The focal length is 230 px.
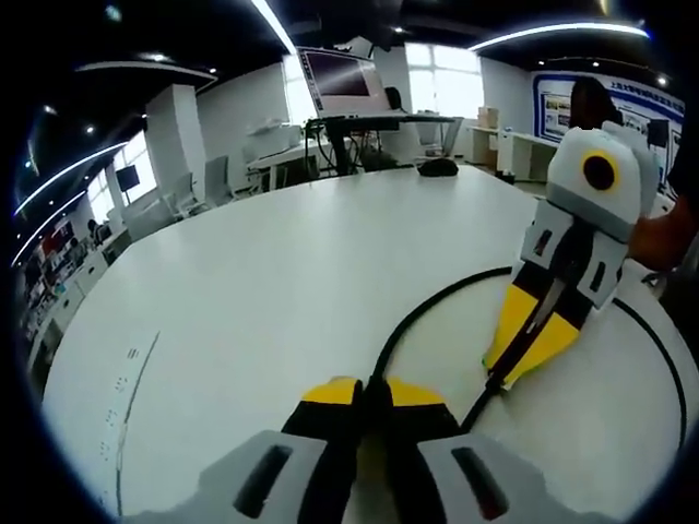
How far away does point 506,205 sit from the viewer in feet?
1.04

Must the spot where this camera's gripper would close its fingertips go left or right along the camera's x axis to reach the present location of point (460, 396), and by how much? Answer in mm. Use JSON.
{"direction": "right", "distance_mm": 56}

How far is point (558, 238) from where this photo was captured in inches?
4.49

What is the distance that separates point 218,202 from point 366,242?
2047mm

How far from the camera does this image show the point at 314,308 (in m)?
0.18

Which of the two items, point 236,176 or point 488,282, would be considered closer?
point 488,282

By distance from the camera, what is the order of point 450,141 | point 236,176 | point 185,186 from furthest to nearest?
point 236,176, point 185,186, point 450,141

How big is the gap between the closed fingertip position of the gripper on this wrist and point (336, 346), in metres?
0.03

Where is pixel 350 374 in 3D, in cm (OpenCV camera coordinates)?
(-1.1, 6.6, 13.4)

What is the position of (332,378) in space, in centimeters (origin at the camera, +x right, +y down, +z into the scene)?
(-2.2, 6.9, 13.3)

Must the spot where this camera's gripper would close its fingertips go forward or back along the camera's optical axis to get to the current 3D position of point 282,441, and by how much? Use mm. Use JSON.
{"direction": "back", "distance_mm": 75}

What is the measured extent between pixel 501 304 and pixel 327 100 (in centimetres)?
62.1

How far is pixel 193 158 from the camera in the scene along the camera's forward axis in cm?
273.6

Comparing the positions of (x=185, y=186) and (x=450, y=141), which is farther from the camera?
(x=185, y=186)

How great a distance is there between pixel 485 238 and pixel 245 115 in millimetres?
4872

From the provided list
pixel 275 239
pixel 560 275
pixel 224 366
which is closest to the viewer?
pixel 560 275

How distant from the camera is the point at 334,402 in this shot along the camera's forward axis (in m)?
0.08

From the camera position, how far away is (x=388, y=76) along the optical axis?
128.33 inches

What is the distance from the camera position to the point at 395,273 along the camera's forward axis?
0.21 meters

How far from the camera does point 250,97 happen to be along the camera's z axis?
306.7 centimetres

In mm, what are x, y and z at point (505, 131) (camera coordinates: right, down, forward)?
(2170, -2165, 2665)

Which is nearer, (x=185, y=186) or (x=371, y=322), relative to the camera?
(x=371, y=322)

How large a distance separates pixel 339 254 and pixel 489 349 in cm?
18.1

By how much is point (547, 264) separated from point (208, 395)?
0.25 metres

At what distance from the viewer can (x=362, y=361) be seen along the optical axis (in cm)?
14.1

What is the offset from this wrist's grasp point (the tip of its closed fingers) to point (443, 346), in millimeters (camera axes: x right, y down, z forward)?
(54, 1, 18)

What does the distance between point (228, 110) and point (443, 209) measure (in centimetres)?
497.6
